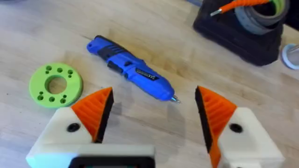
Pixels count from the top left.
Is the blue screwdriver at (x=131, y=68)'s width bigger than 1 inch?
Yep
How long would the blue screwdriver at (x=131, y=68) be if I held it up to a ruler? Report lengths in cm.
Estimated 22 centimetres.
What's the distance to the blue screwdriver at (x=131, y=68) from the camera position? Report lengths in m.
Maybe 0.35 metres.
